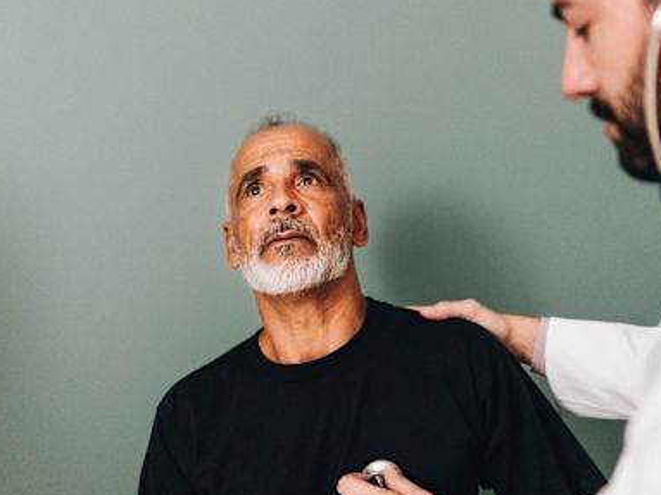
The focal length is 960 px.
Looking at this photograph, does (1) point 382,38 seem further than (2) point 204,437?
Yes

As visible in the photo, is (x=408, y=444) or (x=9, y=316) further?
(x=9, y=316)

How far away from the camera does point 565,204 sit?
6.17 feet

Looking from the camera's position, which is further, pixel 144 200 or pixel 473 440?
pixel 144 200

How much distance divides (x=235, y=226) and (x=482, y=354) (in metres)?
0.44

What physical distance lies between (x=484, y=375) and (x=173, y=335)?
0.59m

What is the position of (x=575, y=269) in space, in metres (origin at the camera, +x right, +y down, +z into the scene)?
(0.48, 0.04, 1.88)

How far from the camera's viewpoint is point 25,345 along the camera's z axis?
63.7 inches

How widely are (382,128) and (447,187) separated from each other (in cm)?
17

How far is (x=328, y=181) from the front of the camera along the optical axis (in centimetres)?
153

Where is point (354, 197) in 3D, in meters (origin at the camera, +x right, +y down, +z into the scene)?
(0.04, -0.09, 1.64)

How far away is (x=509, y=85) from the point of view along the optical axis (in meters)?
1.86

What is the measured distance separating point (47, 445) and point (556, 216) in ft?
3.39

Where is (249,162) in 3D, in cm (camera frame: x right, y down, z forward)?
(-13, -13, 153)

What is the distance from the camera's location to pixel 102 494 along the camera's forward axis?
5.42 feet

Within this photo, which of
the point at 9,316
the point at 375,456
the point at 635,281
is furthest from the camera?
the point at 635,281

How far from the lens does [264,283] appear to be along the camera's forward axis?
1.46 meters

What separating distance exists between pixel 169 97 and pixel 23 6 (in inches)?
11.3

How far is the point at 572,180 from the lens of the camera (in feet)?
6.17

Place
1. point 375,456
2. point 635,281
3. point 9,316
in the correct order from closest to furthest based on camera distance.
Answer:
point 375,456, point 9,316, point 635,281

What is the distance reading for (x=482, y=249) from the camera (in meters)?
1.84

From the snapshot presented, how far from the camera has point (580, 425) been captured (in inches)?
74.7

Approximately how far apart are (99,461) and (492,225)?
84 centimetres
